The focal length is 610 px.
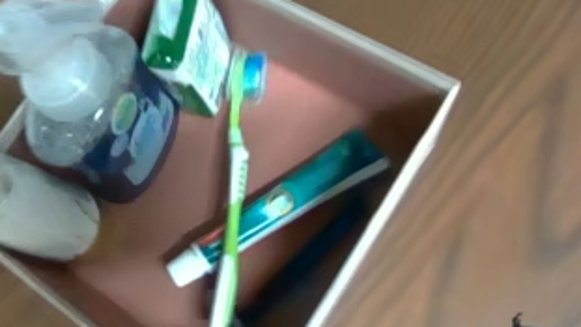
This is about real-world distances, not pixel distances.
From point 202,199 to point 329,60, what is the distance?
11.8 cm

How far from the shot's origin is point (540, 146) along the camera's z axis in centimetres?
37.9

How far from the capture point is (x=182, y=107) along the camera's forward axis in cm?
38.5

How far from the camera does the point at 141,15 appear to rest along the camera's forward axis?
1.169 feet

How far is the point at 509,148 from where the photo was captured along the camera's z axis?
380 mm

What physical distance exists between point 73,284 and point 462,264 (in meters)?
0.226

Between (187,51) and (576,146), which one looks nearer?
(187,51)

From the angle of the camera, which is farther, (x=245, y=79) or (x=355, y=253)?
(x=245, y=79)

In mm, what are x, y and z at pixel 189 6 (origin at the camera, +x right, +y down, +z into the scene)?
(-55, -85, 321)

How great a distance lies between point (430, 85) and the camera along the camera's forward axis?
30.2 centimetres

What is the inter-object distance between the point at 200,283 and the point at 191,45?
0.478 ft

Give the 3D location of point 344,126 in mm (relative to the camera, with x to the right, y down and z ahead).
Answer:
(32, -24, 391)

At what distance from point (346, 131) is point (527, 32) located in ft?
0.419

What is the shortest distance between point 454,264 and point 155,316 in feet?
0.586

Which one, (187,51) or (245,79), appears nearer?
(187,51)

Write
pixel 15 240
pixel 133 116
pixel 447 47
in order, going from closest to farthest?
pixel 15 240, pixel 133 116, pixel 447 47

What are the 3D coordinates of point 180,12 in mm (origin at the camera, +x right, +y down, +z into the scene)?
(-60, -82, 321)

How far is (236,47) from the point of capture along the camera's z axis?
39.7 centimetres

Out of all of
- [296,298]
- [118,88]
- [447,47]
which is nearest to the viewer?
[118,88]

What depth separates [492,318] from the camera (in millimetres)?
355

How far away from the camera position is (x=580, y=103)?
0.385 metres

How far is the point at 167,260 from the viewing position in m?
0.376

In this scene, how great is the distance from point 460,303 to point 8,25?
27.8 centimetres
